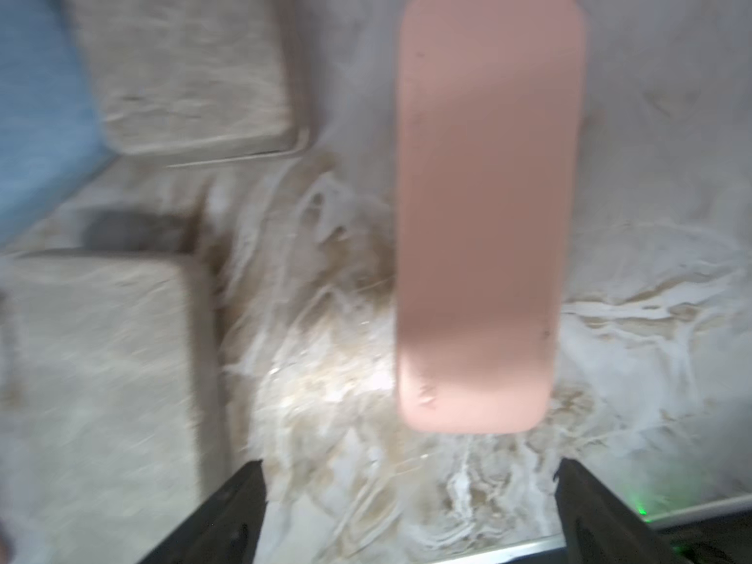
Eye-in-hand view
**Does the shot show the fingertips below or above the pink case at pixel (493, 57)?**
below

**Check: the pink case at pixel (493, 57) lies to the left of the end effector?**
nope

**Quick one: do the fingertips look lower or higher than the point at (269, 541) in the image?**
higher

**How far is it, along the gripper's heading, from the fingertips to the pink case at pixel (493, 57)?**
8 cm

